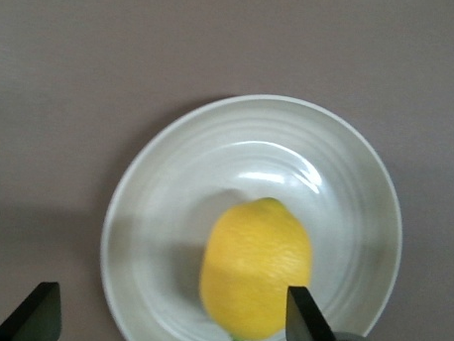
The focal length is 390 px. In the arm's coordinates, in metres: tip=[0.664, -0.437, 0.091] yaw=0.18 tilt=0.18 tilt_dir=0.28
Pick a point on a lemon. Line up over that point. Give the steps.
Lemon: pixel (258, 254)
Going straight down, the gripper lands at: (160, 248)
Offset right in the picture: about 0.050 m
Offset up in the picture: about 0.006 m
Picture right, in the arm's axes = (cos(yaw), sin(yaw)) = (cos(0.18), sin(0.18)) = (0.984, 0.179)
Picture up, in the arm's axes = (-sin(yaw), cos(yaw)) = (-0.179, 0.984)
Move = offset right * picture right + offset up * picture up = 0.050 * (0.984, 0.179) + 0.006 * (-0.179, 0.984) = (0.048, 0.015) m
Goal = tip + move = (0.664, -0.437) + (0.048, 0.015) = (0.712, -0.422) m
Length of the move = sqrt(0.048^2 + 0.015^2) = 0.050 m
Lined up to begin with (within 0.02 m)? 0.050 >= 0.02, so no
